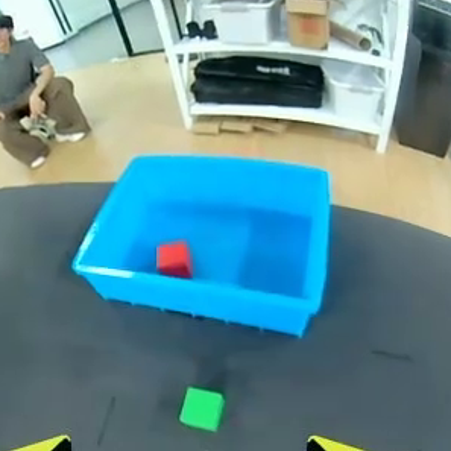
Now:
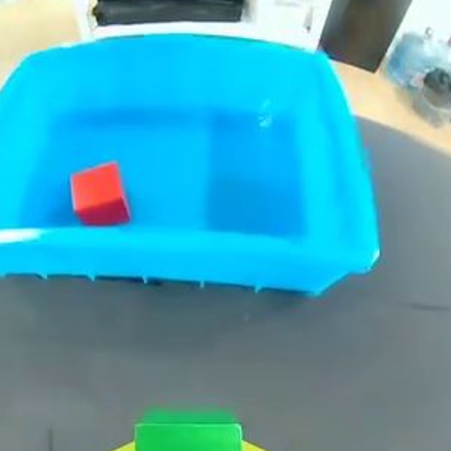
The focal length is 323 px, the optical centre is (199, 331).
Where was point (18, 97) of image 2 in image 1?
[130, 186]
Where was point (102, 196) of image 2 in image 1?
[175, 261]
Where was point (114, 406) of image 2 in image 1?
[159, 387]
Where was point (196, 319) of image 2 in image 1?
[221, 343]
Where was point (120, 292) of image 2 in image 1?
[178, 320]
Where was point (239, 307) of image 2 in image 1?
[249, 340]
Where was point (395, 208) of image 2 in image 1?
[380, 283]
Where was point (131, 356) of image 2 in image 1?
[177, 359]
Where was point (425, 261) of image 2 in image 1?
[400, 323]
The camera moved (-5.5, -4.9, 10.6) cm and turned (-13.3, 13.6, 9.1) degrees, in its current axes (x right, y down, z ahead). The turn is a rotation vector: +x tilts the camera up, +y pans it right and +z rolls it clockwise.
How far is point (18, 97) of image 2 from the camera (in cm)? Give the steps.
Match in image 1: (130, 186)
Lens distortion: too large to triangulate
Estimated depth ≈ 15.5 cm
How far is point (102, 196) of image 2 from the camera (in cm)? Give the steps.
Match in image 1: (175, 261)
Lens distortion: too large to triangulate
Estimated depth ≈ 17.2 cm
